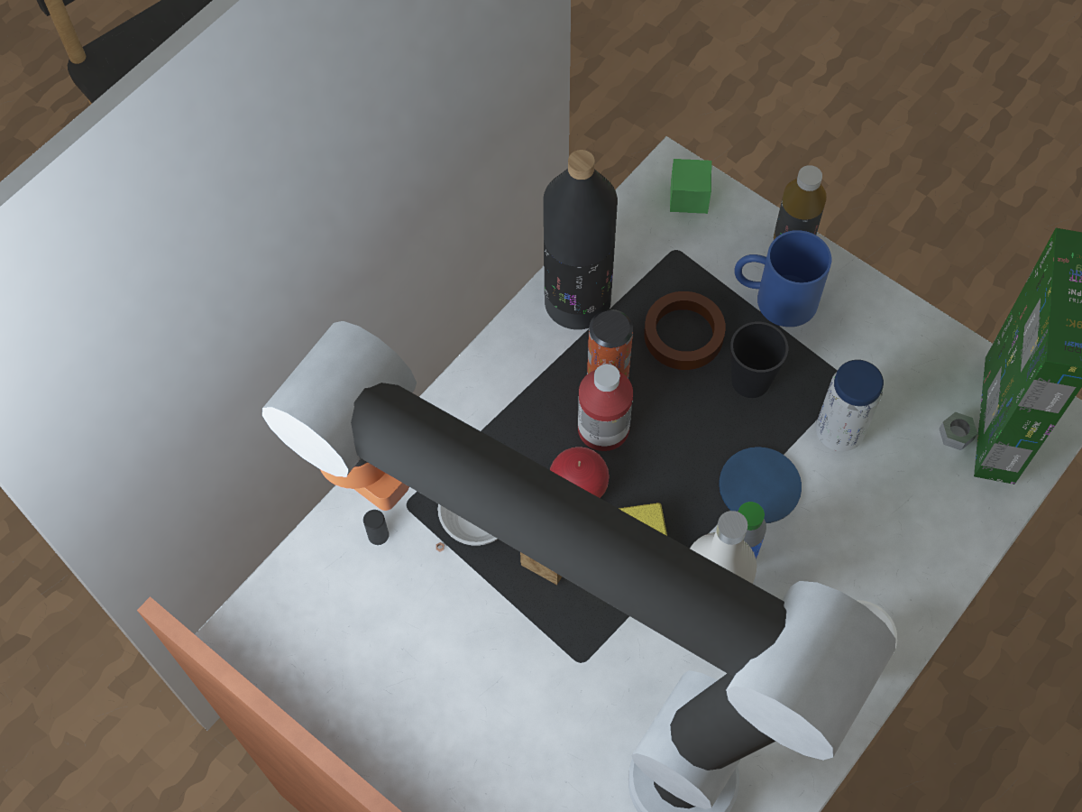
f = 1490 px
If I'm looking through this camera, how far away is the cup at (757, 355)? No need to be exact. 1.9 m
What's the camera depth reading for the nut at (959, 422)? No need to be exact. 1.9 m
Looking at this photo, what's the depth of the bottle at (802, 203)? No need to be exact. 1.9 m
